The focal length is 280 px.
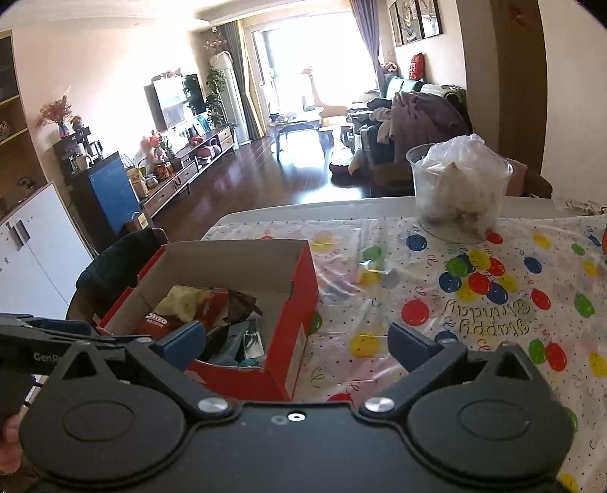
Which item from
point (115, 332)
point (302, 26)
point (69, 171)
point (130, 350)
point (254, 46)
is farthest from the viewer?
point (254, 46)

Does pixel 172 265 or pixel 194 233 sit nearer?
pixel 172 265

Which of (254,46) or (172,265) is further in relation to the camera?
(254,46)

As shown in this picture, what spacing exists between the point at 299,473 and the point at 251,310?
1.211 ft

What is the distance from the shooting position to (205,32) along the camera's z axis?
347.7 centimetres

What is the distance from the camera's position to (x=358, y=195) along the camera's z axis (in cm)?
236.3

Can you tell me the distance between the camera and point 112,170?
189.8 cm

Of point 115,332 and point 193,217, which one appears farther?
point 193,217

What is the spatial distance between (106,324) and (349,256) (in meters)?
0.440

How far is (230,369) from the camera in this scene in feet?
0.847

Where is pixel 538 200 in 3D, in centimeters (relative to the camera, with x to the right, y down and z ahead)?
(66.7, -16.0, 56.0)

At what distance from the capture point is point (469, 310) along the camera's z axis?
0.371 m

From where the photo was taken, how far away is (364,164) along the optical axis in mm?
2089

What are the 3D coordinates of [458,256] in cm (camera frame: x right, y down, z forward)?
(29.9, -0.3, 46.8)

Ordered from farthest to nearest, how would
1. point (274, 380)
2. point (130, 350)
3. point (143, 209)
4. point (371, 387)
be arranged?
point (143, 209) > point (371, 387) > point (274, 380) > point (130, 350)

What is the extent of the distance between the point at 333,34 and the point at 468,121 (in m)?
3.271

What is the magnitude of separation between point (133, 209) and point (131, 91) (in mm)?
1501

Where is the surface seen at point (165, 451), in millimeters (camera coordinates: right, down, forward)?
(-25, 36, 39)

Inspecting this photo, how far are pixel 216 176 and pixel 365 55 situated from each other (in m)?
3.089

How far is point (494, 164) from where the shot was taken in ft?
1.363

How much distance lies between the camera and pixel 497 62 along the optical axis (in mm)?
1300

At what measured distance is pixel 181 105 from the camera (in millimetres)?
3309

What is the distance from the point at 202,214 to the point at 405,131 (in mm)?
2026
